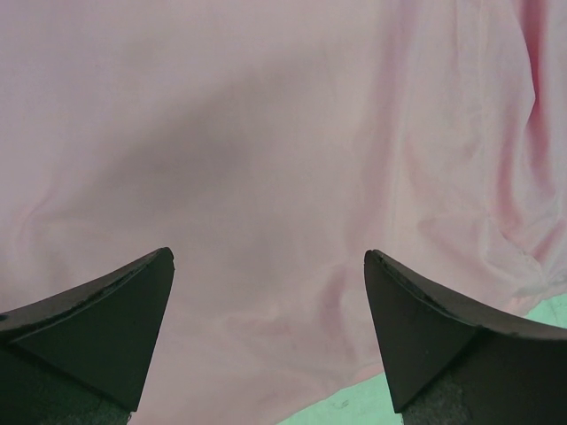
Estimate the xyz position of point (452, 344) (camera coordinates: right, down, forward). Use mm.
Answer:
(36, 27, 74)

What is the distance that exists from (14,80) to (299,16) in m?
0.183

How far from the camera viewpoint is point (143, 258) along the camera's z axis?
12.7 cm

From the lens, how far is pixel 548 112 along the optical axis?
301 millimetres

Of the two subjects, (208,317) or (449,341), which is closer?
(449,341)

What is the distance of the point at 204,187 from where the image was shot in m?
0.248

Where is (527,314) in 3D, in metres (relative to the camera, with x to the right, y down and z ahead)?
(0.265, 0.106, 0.371)

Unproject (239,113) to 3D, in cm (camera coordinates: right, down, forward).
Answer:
(-2.9, -7.2, 24.4)

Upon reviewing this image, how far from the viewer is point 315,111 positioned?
0.847 feet

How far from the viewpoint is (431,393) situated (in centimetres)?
8.4

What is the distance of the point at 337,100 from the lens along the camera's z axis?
26.1 centimetres

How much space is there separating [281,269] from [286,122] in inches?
4.47

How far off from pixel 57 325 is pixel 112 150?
0.180 m

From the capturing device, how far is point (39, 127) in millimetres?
213

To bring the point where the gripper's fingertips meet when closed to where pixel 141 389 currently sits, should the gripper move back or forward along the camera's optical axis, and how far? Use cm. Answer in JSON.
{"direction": "back", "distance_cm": 3.1}

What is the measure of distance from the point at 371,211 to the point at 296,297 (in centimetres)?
9.4

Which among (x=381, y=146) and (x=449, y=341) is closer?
(x=449, y=341)

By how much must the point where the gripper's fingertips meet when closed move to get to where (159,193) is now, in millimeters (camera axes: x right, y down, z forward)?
(-79, -33, 92)

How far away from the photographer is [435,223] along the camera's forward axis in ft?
1.005

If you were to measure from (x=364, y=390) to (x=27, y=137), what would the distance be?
344mm

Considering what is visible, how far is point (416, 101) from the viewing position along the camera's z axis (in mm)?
278

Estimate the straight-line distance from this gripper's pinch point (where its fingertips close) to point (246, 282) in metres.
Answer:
0.130

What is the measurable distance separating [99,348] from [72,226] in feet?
0.559

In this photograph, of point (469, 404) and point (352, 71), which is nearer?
point (469, 404)

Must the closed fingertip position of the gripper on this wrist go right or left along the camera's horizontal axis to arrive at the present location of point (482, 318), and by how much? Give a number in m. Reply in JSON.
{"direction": "right", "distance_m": 0.050}
